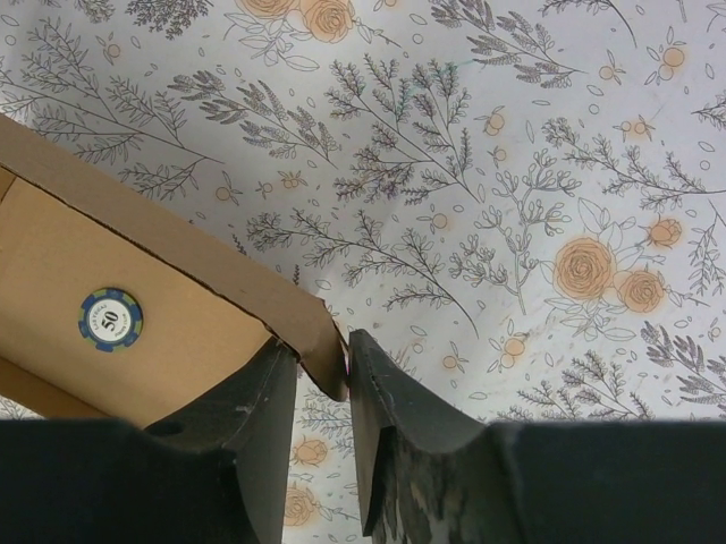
**Which is farther out, point <284, 408> or point <195, 363>?**
Point <195, 363>.

**Now determine: point <478, 364> or point <412, 410>, which is farther from the camera?**
Point <478, 364>.

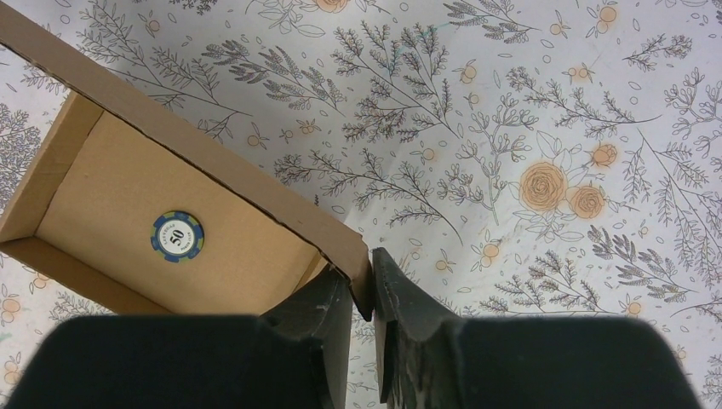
**Now determine: point <329, 44> or point <336, 296>, which is farther from the camera?**
Point <329, 44>.

